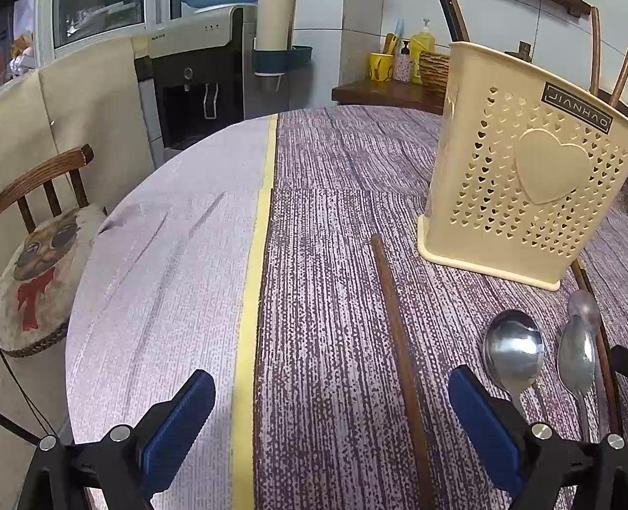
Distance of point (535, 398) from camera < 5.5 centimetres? no
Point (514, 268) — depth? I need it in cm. approx. 19.3 centimetres
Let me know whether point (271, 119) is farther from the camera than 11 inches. yes
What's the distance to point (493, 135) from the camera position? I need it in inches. approx. 5.4 inches
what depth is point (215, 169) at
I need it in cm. approx. 32.0 centimetres
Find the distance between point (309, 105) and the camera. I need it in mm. approx. 876 millimetres
